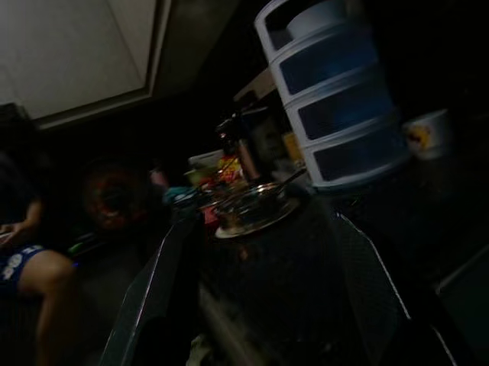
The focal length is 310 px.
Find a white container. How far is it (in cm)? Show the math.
Pixel: (354, 93)
Opposite edges: (292, 126), (386, 86)
Apparent size = sqrt((386 - 292)**2 + (126 - 86)**2) = 102 px
Physical size ~ 21.3 cm
Depth = focal length * physical size / apparent size = 310 * 21.3 / 102 = 64.7 cm
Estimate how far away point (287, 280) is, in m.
0.357
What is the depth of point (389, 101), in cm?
65.8
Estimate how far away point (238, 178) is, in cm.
137.4
